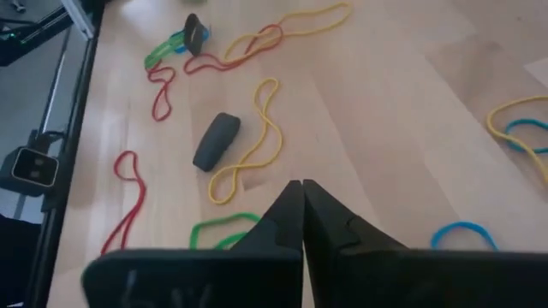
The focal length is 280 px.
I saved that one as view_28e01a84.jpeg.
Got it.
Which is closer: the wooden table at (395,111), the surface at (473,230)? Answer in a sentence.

It looks like the surface at (473,230) is nearer.

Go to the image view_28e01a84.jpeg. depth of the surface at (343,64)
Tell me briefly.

About 10.6 inches from the camera.

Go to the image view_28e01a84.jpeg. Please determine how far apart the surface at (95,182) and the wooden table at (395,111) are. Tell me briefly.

roughly 13.2 inches

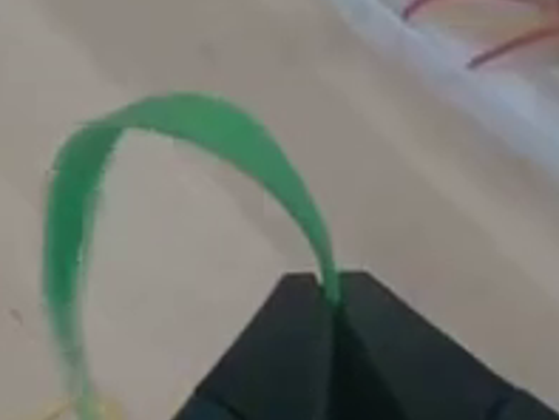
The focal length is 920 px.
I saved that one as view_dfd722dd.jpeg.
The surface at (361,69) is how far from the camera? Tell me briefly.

Roughly 11.5 inches from the viewpoint.

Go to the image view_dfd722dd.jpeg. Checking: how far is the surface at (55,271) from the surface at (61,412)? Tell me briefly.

About 1.7 inches, straight-line.

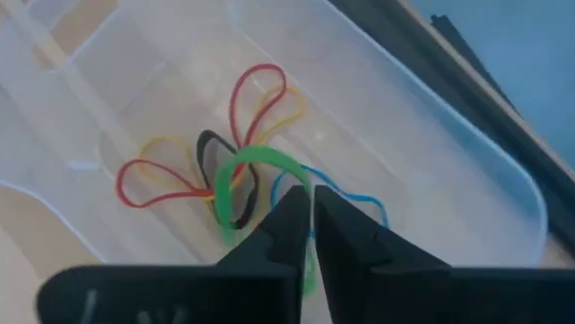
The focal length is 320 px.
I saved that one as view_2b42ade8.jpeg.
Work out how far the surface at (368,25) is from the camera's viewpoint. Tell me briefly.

Roughly 7.7 inches.

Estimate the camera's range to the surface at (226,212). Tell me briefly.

About 7.3 inches.

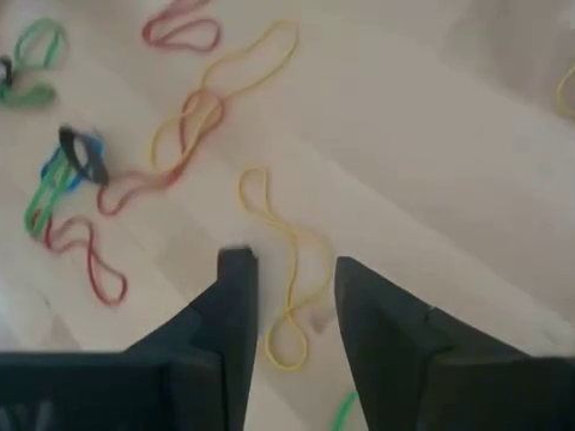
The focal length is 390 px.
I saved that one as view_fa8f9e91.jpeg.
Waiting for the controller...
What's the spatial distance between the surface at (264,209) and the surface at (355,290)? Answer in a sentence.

That's roughly 7.4 inches.

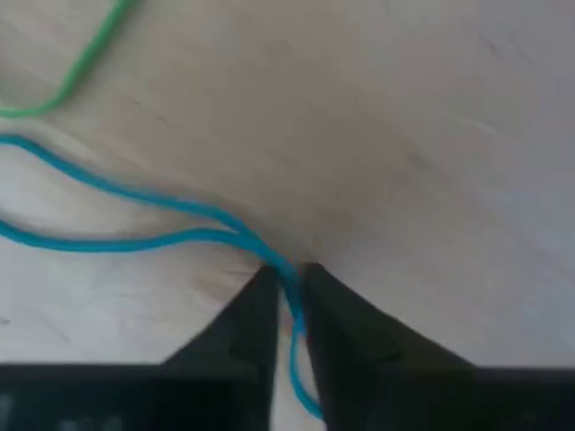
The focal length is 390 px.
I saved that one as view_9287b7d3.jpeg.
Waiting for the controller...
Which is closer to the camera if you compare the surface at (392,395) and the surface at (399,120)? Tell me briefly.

Looks like the surface at (392,395).

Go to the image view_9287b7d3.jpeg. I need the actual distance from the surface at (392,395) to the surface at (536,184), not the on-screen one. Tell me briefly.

About 2.5 inches.

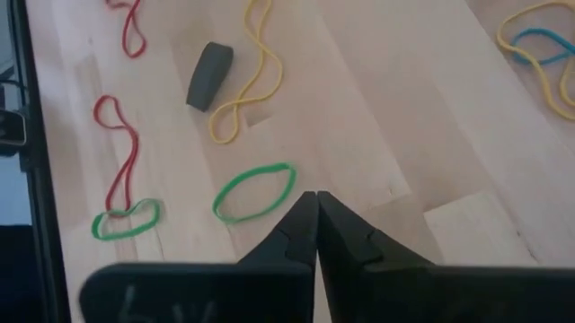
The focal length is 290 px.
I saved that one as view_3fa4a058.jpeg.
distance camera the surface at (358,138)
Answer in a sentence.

It's roughly 8.6 inches from the lens.

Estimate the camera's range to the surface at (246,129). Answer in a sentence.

Its depth is about 9.8 inches.

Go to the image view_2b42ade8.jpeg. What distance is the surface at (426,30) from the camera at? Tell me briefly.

Depth: 7.6 inches.

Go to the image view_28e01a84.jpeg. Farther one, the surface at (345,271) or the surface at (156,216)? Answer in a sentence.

The surface at (156,216) is further.

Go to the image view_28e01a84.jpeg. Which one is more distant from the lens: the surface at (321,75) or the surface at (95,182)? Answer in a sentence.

The more distant is the surface at (95,182).

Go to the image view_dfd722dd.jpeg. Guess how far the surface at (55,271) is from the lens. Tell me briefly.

Maybe 11.5 inches.

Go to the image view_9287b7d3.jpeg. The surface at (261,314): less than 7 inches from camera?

Yes

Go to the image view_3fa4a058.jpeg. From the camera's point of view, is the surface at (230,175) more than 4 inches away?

Yes

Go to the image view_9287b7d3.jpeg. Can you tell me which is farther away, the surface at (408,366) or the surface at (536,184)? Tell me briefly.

Probably the surface at (536,184).

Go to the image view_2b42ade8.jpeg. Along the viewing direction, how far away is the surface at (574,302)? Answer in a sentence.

The depth is 1.4 inches.

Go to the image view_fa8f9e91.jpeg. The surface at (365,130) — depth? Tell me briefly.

10.3 inches from the camera.

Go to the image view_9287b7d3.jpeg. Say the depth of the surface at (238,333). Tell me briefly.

Close to 2.6 inches.

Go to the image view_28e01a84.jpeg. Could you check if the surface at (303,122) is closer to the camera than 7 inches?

No

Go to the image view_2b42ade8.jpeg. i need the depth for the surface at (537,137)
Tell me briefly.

7.3 inches from the camera.

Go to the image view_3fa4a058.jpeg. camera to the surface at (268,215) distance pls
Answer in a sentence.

I'd estimate 9.0 inches.

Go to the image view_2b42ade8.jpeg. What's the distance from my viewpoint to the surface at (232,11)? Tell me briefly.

About 7.8 inches from the camera.

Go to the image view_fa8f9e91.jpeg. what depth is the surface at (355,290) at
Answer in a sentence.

The surface at (355,290) sits about 3.6 inches away.

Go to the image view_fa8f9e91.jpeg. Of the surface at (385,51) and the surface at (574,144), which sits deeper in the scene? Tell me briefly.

The surface at (385,51).

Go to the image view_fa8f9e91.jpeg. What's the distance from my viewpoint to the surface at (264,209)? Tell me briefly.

About 10.8 inches.

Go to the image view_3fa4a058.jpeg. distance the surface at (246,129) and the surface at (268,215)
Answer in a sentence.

I get 2.9 inches.

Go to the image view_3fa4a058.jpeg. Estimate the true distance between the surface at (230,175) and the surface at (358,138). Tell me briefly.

Just about 4.2 inches.

